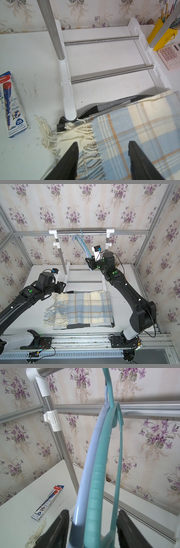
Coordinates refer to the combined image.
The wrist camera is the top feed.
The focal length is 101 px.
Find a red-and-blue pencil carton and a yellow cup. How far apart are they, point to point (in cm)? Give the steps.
Red-and-blue pencil carton: pixel (9, 106), depth ≈ 29.4 cm
Yellow cup: pixel (166, 39), depth ≈ 44.9 cm
Gap in the image plane ≈ 61.1 cm
Depth gap = 44.9 - 29.4 = 15.5 cm
Straight-line distance = √(gap in the image plane² + depth gap²) = √(61.1² + 15.5²) = 63.0 cm
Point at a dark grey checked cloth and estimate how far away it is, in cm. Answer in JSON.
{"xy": [98, 107], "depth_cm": 34.4}
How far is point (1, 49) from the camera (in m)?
0.368
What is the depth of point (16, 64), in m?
0.357
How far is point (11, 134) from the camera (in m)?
0.273
